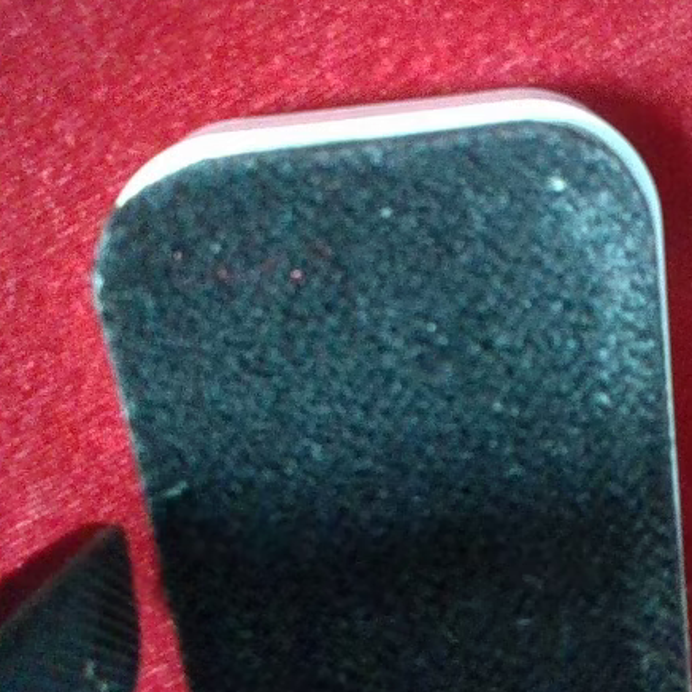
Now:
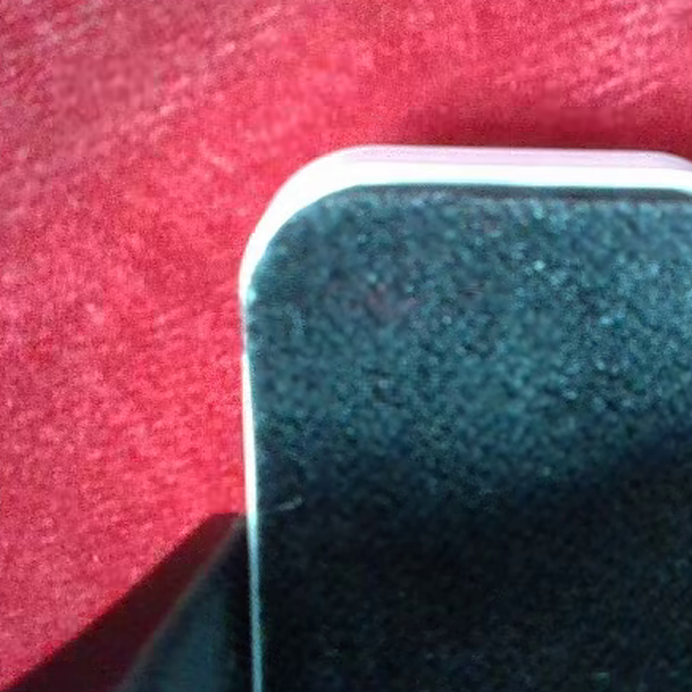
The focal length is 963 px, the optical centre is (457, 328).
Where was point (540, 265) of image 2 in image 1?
moved
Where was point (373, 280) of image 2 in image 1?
moved
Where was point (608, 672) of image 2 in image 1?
moved
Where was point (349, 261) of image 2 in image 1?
moved
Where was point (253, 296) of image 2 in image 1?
moved
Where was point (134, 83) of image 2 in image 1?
out of view
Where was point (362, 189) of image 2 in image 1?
moved
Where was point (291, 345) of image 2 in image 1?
moved
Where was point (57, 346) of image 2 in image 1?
out of view
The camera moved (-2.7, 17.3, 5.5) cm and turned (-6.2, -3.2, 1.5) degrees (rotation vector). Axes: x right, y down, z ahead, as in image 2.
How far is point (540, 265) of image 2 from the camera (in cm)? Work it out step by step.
Same point in image 1: it moved, so can't triangulate
Depth ~ 9.7 cm
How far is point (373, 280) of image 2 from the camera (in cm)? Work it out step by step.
Same point in image 1: it moved, so can't triangulate
Depth ~ 9.6 cm
